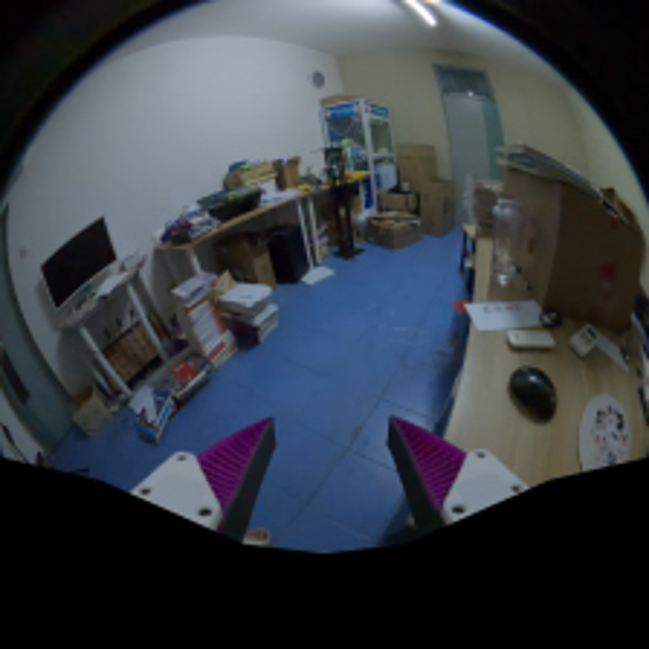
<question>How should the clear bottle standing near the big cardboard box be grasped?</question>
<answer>Gently around its sides, keeping it upright</answer>
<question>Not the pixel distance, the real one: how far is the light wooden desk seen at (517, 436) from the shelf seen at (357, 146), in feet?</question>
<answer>11.9 feet.</answer>
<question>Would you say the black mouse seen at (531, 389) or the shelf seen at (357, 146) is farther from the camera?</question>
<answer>The shelf.</answer>
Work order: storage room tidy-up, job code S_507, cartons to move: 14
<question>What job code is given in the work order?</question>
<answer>S_507</answer>
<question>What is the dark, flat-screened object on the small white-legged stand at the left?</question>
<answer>A monitor</answer>
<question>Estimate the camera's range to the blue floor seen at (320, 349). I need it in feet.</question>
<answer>5.0 feet.</answer>
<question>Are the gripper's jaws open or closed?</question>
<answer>Open</answer>
